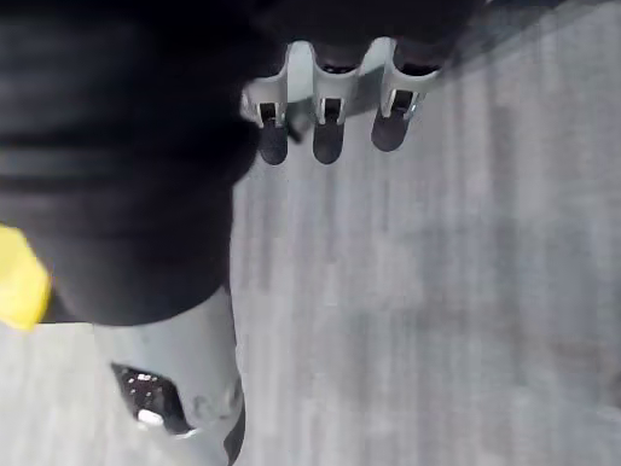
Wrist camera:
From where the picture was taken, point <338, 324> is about 29.5 in away.
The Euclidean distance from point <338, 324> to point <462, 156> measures 15.6 in.
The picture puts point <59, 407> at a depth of 50.9 in.
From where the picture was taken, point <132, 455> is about 38.9 in away.
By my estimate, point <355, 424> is 26.3 in from the camera.
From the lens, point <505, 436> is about 21.5 in away.
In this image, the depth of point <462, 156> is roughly 27.7 in.
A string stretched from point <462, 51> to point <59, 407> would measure 67.3 in.
